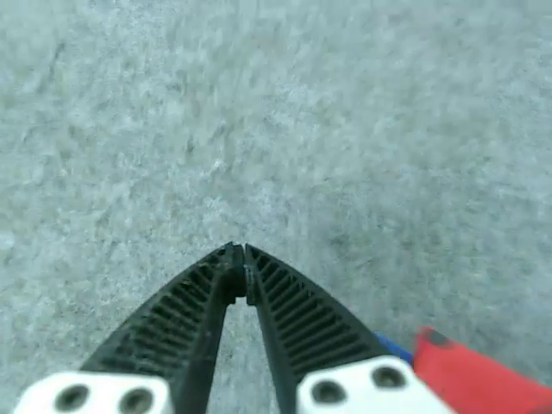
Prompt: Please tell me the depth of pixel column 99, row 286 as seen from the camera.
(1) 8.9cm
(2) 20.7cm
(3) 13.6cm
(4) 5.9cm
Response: 2

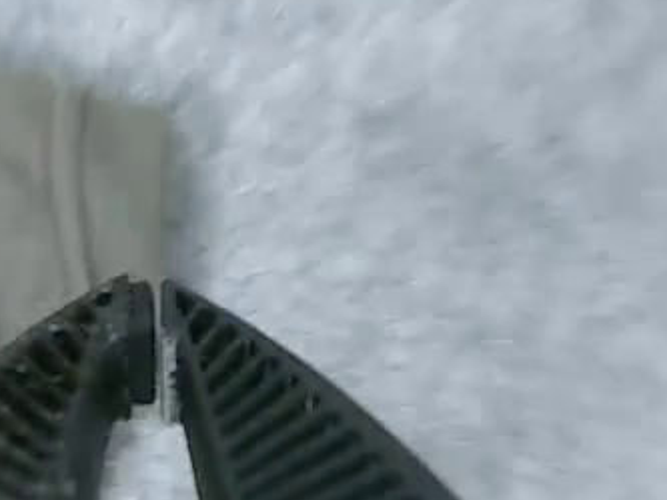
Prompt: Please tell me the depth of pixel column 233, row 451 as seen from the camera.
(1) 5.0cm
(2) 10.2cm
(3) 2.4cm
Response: 2

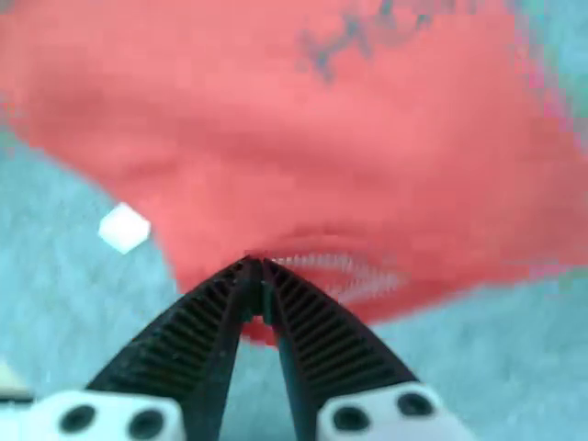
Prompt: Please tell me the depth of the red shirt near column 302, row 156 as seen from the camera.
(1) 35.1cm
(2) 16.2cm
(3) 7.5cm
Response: 2

